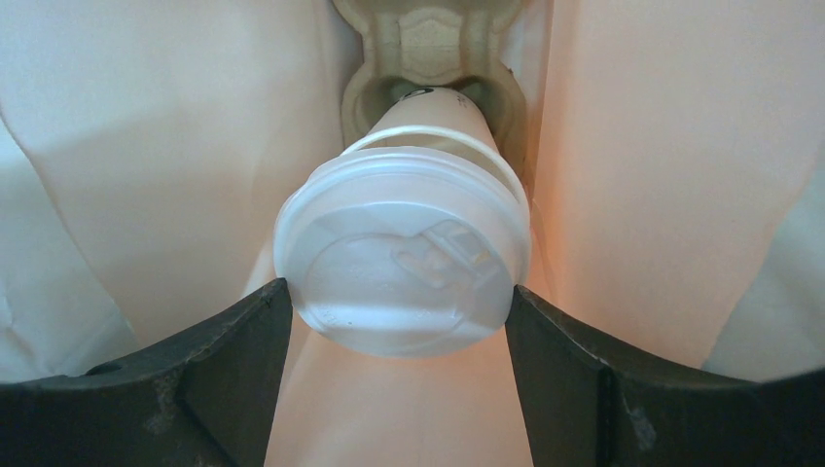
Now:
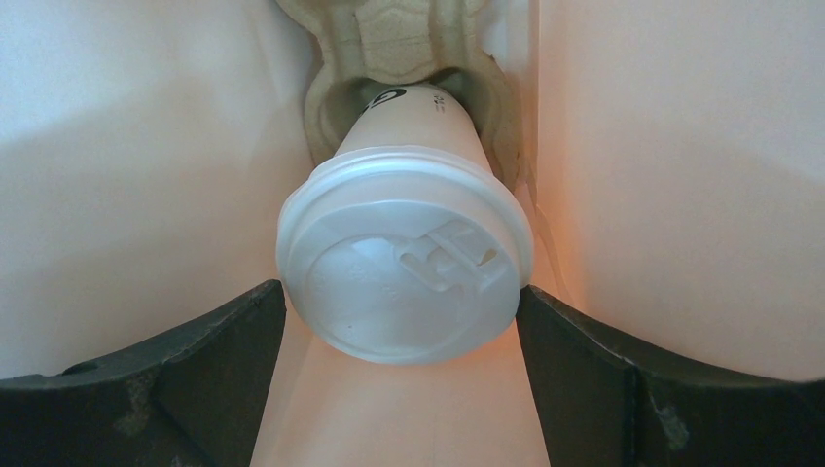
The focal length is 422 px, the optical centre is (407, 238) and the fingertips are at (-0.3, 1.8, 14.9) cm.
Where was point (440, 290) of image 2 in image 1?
[436, 287]
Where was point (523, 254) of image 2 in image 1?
[519, 254]
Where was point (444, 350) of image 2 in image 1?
[439, 345]
